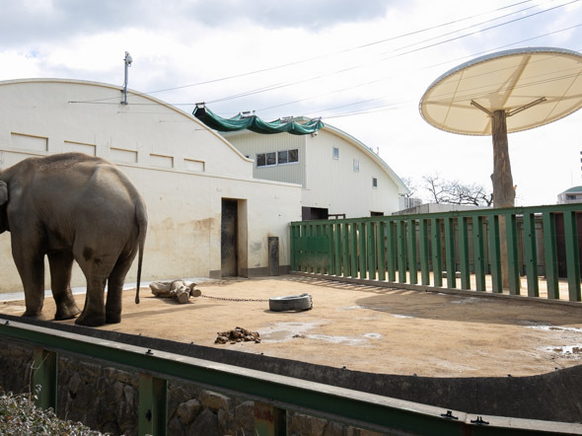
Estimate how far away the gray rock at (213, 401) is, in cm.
393.0
